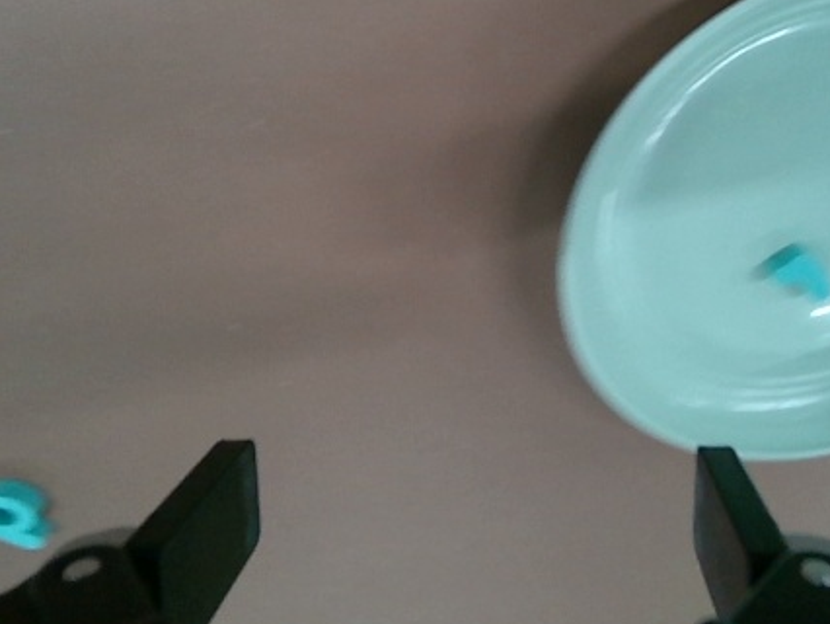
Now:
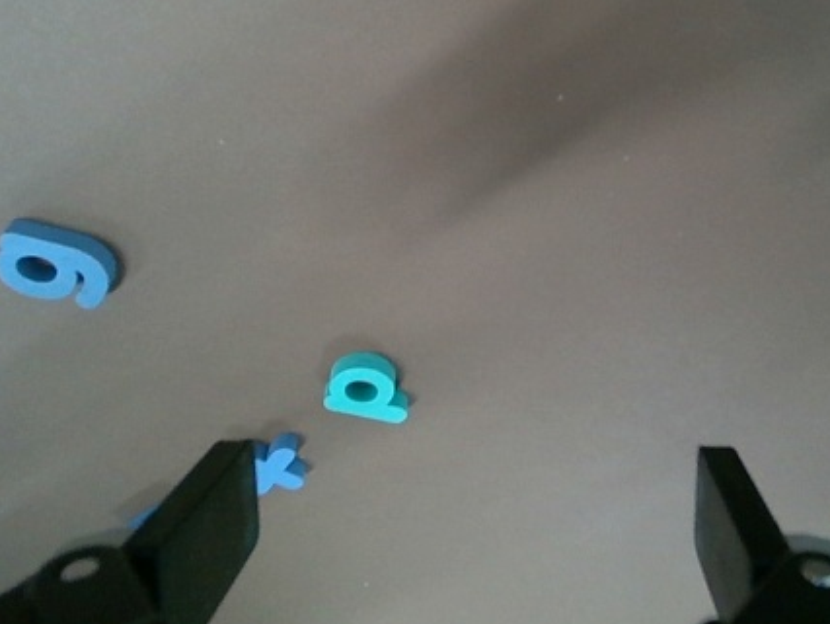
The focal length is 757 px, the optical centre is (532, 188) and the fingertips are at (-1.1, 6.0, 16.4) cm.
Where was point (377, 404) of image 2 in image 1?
[13, 530]
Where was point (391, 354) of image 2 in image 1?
[44, 488]
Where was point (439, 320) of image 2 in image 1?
[95, 470]
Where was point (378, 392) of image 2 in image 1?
[17, 520]
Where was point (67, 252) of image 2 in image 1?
out of view
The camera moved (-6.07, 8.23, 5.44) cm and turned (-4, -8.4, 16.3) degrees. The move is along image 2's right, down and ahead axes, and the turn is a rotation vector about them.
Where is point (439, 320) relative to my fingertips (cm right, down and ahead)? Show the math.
Match in image 1: (95, 470)
Lens distortion: small
With the camera's turn undone = (95, 470) rotated by (4, 8.4, -16.3) degrees = (319, 483)
Shift in y = 483 - 320 = 163 px
Pixels from centre = 483 - 188 = 295 px
Depth = (focal length × move down - pixels from centre × move ahead) / shift = (757 × 8.23 - 295 × 5.44) / 163 = (6230.11 - 1604.8) / 163 = 4625.31 / 163 = 28.4 cm
Right of the camera = (x - centre x) × depth / focal length = (439 - 532) × 28.4 / 757 = -3.5 cm
Down from the camera = (y - centre y) × depth / focal length = (320 - 188) × 28.4 / 757 = 5.0 cm
Offset = (right, down, depth) - fingertips = (-3.5, 5.0, 28.4) - (-1.1, 6.0, 16.4) = (-2.4, -1.0, 12.0) cm
Between the fingers? no
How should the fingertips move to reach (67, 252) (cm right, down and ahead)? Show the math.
Match in image 1: out of view, so can't triangulate
Depth by eye ≈ 23.4 cm
Right of the camera ≈ -14.6 cm
Down from the camera ≈ 2.0 cm
Offset = (right, down, depth) - fingertips = (-14.6, 2.0, 23.4) - (-1.1, 6.0, 16.4) = (-13.5, -4.0, 7.0) cm
Between the fingers? no
